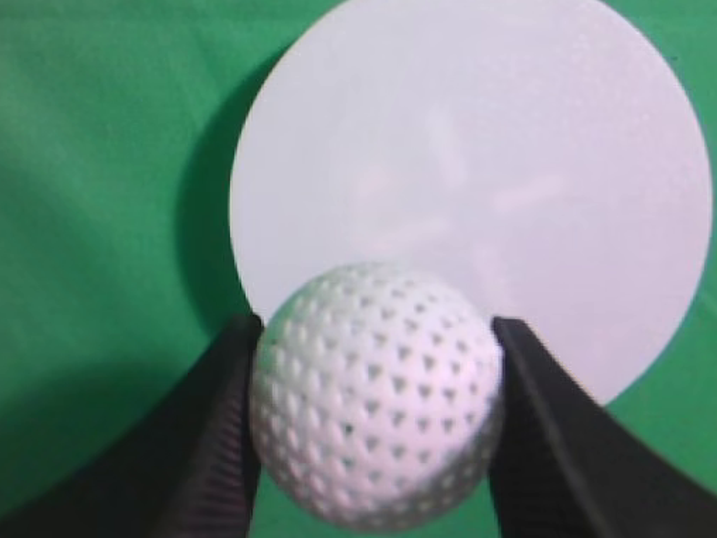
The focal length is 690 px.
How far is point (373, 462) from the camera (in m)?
0.090
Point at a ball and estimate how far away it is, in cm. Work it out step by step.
Location: (376, 394)
Edge pixels: (250, 397), (501, 397)
Size in the image = 501 - 250 = 251 px
Physical size ≈ 3.5 cm
Depth = focal length * physical size / size in the image = 690 * 3.5 / 251 = 9.6 cm
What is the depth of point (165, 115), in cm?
19.5
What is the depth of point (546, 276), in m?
0.176
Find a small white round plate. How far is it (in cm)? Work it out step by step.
Location: (473, 126)
Edge pixels: (252, 108), (710, 223)
Size in the image = sqrt((710 - 252)^2 + (223 - 108)^2) = 472 px
Physical size ≈ 11.8 cm
Depth = focal length * physical size / size in the image = 690 * 11.8 / 472 = 17.3 cm
